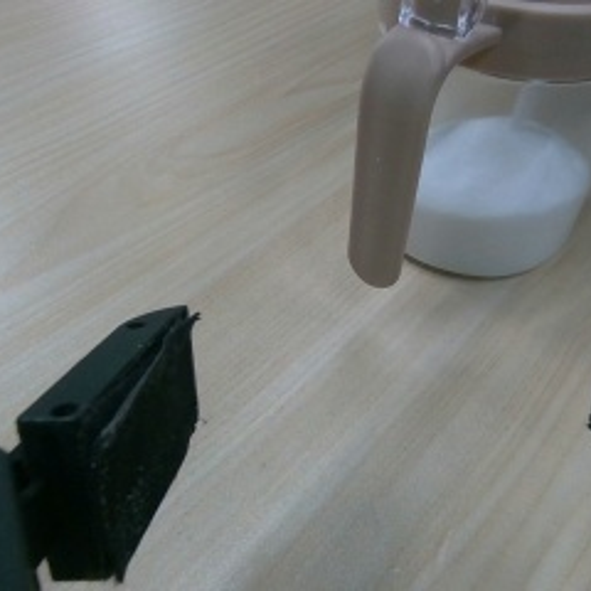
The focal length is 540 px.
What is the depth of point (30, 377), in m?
0.162
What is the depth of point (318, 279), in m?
0.190
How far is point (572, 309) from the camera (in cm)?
18.4
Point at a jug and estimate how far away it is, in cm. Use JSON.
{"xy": [476, 166], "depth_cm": 15.8}
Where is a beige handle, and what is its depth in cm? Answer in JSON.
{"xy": [414, 60], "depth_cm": 11.6}
